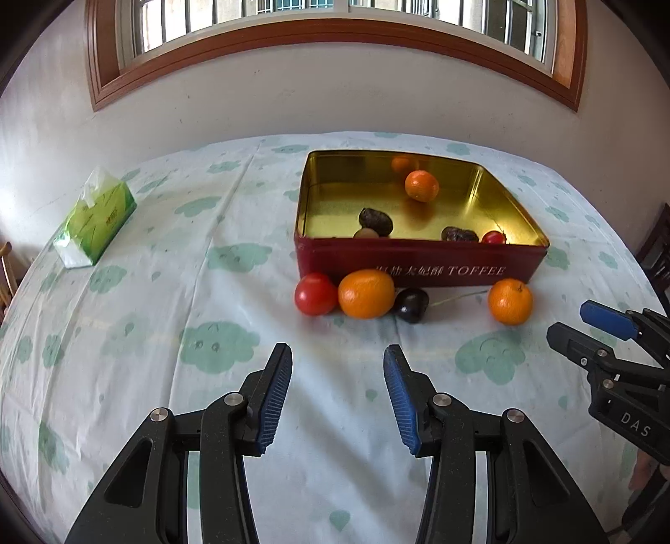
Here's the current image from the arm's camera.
- Report the depth value at the point at x=334, y=401.
- 149 mm
- Report the depth value at the point at x=199, y=422.
- 66 mm
- Report the depth value at the dark cherry @ x=412, y=305.
- 175 mm
- Report the depth value at the red tomato @ x=314, y=293.
- 179 mm
- Report the depth value at the point at x=481, y=133.
- 558 mm
- Report the depth value at the point at x=218, y=181.
- 340 mm
- Could you check which is nearer to the camera, the point at x=135, y=367 or the point at x=237, y=78?
- the point at x=135, y=367
- Straight-line distance, the dark cherry @ x=412, y=305 to the point at x=334, y=401?
- 84 mm
